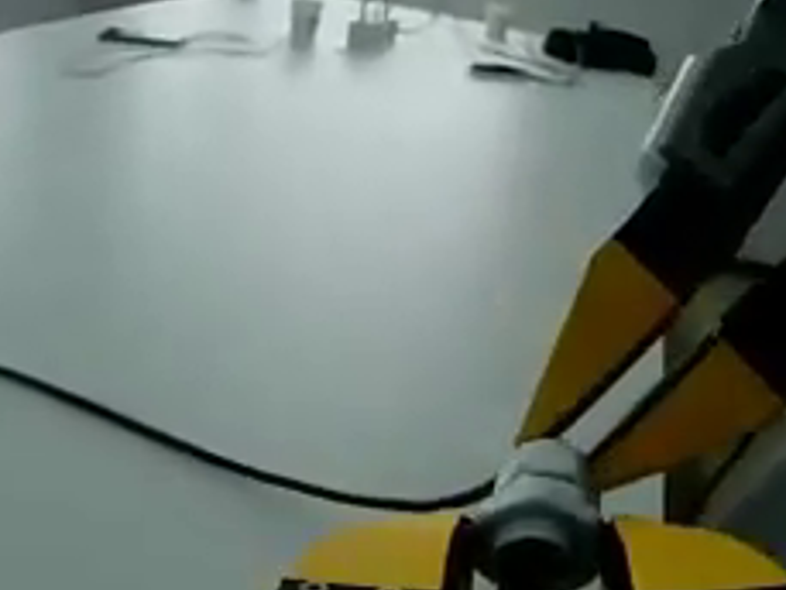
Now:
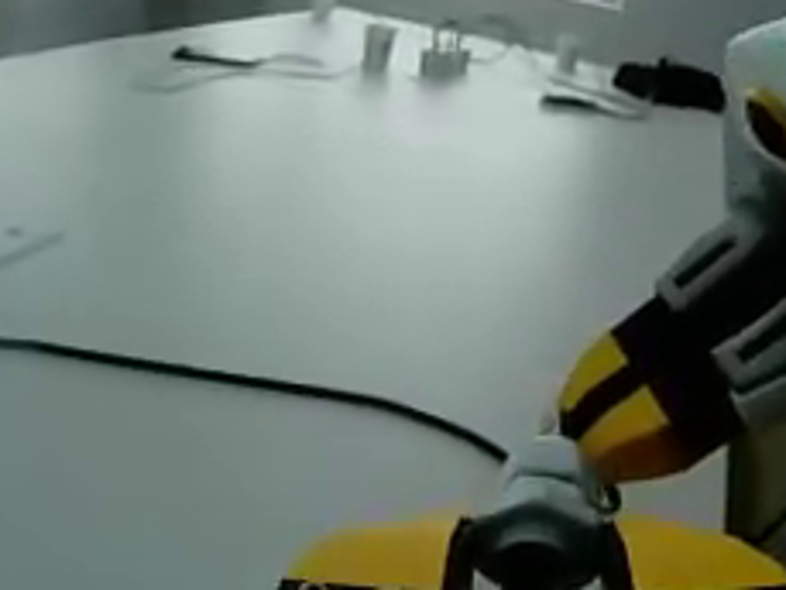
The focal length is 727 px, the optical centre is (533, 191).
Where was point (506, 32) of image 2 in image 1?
[432, 2]
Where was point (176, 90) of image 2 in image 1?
[105, 73]
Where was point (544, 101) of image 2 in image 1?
[472, 69]
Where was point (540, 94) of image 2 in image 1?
[469, 62]
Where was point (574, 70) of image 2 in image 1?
[504, 38]
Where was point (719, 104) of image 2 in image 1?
[649, 67]
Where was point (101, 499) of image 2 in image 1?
[40, 497]
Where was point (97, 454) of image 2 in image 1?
[34, 452]
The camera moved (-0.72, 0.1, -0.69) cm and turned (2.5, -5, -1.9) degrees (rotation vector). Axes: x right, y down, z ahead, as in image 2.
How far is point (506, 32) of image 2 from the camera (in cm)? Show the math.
In image 1: (432, 2)
Lens distortion: small
Without the rotation = (432, 2) rotated by (-2.5, 5, 1.9) degrees = (502, 35)
Disparity in x = 502 − 506 = -4 px, too small to triangulate
Depth ≈ 251.6 cm
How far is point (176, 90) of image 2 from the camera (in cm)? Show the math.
In image 1: (105, 73)
Lens distortion: too large to triangulate
Depth ≈ 103.2 cm
